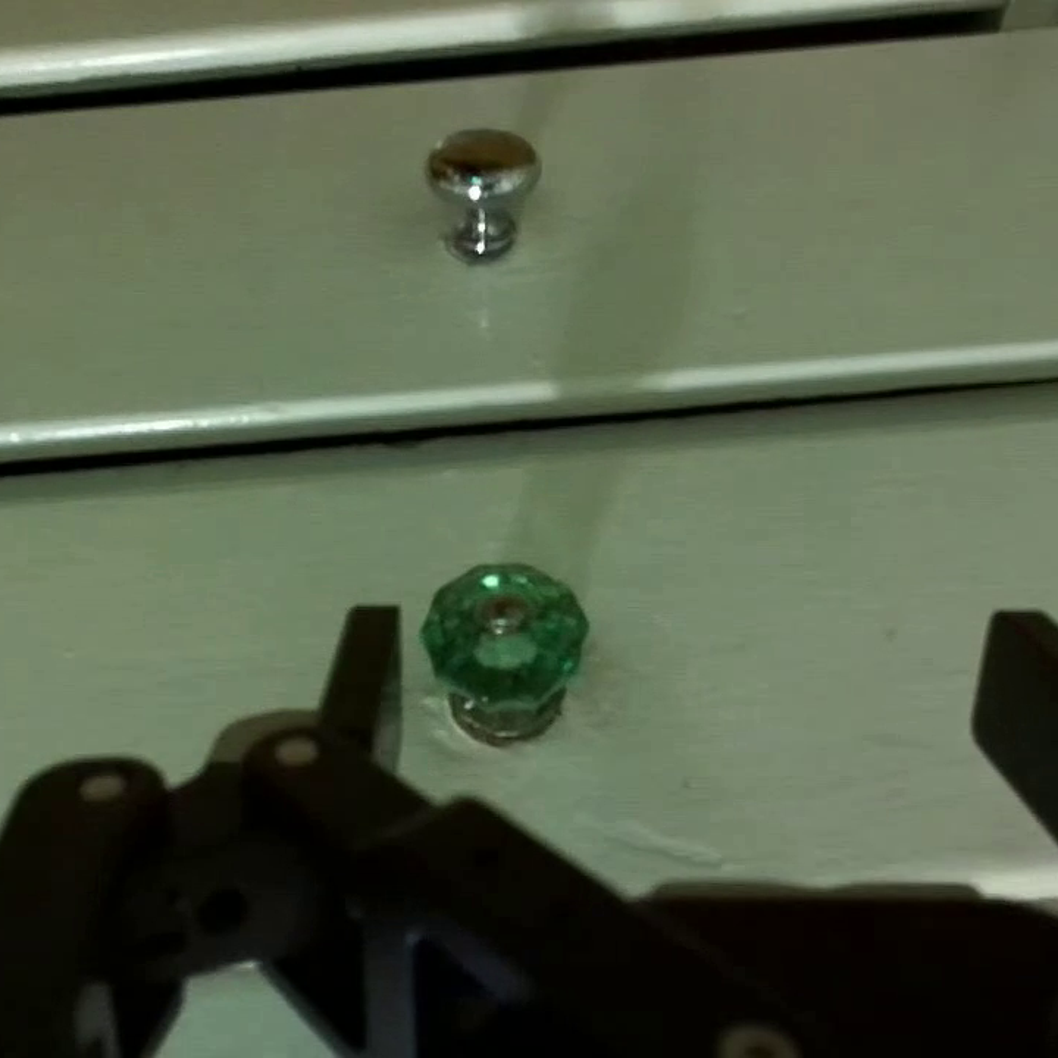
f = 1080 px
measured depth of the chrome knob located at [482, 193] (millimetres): 277
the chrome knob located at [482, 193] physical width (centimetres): 2.5
